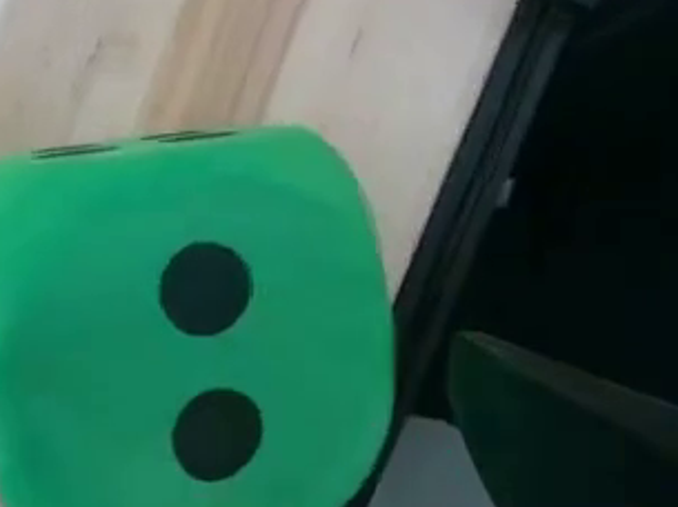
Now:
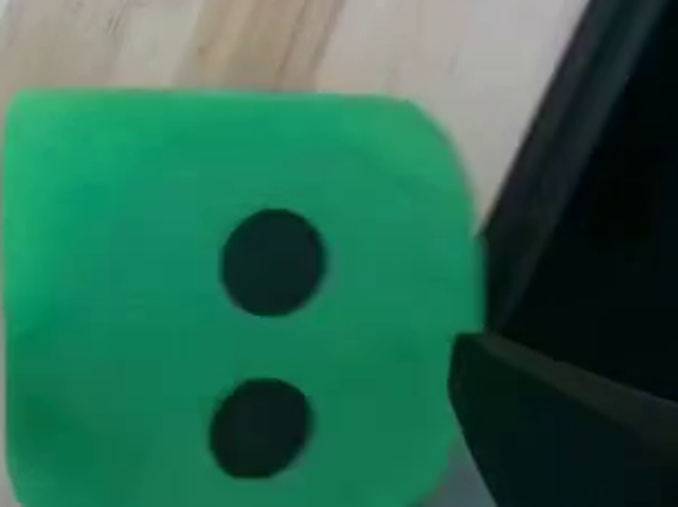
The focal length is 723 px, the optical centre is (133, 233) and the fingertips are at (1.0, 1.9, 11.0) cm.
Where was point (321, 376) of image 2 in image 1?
[262, 385]
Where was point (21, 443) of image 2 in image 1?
[5, 460]
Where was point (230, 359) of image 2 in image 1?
[179, 374]
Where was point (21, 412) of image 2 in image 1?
[3, 430]
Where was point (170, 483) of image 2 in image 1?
[141, 488]
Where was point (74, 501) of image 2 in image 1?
out of view
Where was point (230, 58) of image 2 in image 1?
[181, 115]
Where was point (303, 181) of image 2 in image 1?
[227, 216]
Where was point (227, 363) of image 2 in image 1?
[177, 378]
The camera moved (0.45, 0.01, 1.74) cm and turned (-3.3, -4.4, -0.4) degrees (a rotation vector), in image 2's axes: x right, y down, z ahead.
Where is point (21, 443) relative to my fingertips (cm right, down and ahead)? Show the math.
Match in image 1: (5, 460)
Lens distortion: small
Corrected for the turn = (5, 460) rotated by (3.3, 4.4, 0.4) degrees = (62, 412)
Shift in x = 62 - 21 = 41 px
Pixels from centre = 62 - 133 = -71 px
Depth = (focal length × move right - pixels from centre × move ahead) / shift = (723 × 0.45 - (-71) × 1.74) / 41 = (325.35 - (-123.54)) / 41 = 448.89 / 41 = 10.9 cm
Right of the camera = (x - centre x) × depth / focal length = (21 - 133) × 10.9 / 723 = -1.7 cm
Down from the camera = (y - centre y) × depth / focal length = (443 - 233) × 10.9 / 723 = 3.2 cm
Offset = (right, down, depth) - fingertips = (-1.7, 3.2, 10.9) - (1.0, 1.9, 11.0) = (-2.7, 1.3, -0.1) cm
Would the fingertips close on that exact spot? maybe
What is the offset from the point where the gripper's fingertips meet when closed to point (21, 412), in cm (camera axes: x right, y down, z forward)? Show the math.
Match in image 1: (3, 430)
Lens distortion: small
Corrected for the turn = (3, 430) rotated by (3.3, 4.4, 0.4) degrees = (60, 383)
Shift in x = 60 - 21 = 39 px
Pixels from centre = 60 - 133 = -73 px
Depth = (focal length × move right - pixels from centre × move ahead) / shift = (723 × 0.45 - (-73) × 1.74) / 39 = (325.35 - (-127.02)) / 39 = 452.37 / 39 = 11.6 cm
Right of the camera = (x - centre x) × depth / focal length = (21 - 133) × 11.6 / 723 = -1.8 cm
Down from the camera = (y - centre y) × depth / focal length = (412 - 233) × 11.6 / 723 = 2.9 cm
Offset = (right, down, depth) - fingertips = (-1.8, 2.9, 11.6) - (1.0, 1.9, 11.0) = (-2.8, 1.0, 0.6) cm
Would the fingertips close on that exact spot? maybe
